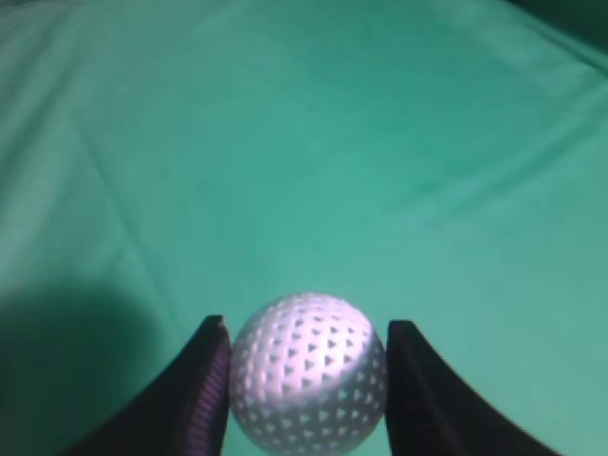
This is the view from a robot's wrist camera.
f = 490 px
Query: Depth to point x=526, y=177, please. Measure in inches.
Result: 12.5
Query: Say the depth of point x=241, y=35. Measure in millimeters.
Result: 427
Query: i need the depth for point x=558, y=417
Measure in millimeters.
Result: 229
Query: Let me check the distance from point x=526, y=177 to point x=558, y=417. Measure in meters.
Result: 0.153
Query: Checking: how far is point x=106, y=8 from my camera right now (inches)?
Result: 18.1
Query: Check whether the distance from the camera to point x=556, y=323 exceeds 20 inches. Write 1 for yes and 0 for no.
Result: 0
